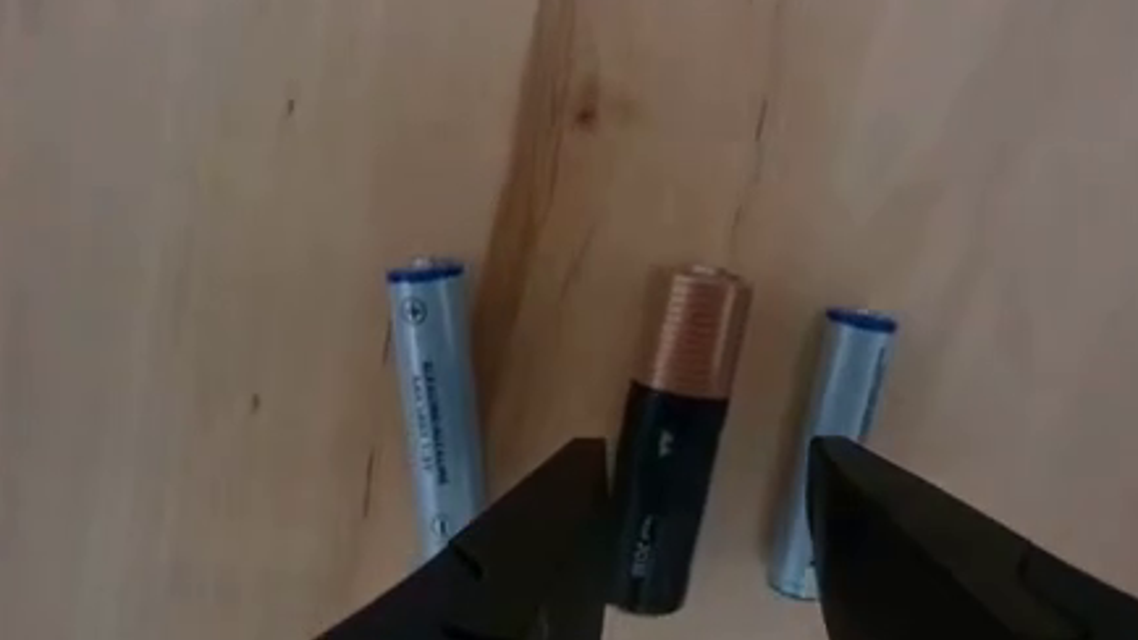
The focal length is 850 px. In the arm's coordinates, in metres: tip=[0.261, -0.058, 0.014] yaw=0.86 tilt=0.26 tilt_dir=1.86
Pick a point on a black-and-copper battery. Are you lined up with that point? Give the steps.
Black-and-copper battery: pixel (672, 457)
Spot straight below the gripper: (691, 463)
Gap right in the image ≈ -0.002 m
Gap up in the image ≈ 0.001 m
Image right, in the arm's axes = (cos(yaw), sin(yaw)) = (cos(0.86), sin(0.86)) = (0.652, 0.758)
Image up, in the arm's axes = (-sin(yaw), cos(yaw)) = (-0.758, 0.652)
Move = gap right × image right + gap up × image up = -0.002 × (0.652, 0.758) + 0.001 × (-0.758, 0.652) = (-0.002, -0.001) m
New position = tip + move = (0.261, -0.058) + (-0.002, -0.001) = (0.259, -0.059) m
Length of the move = √((-0.002)² + (-0.001)²) = 0.002 m
Lined up (within 0.02 m)? 0.002 < 0.02, so yes
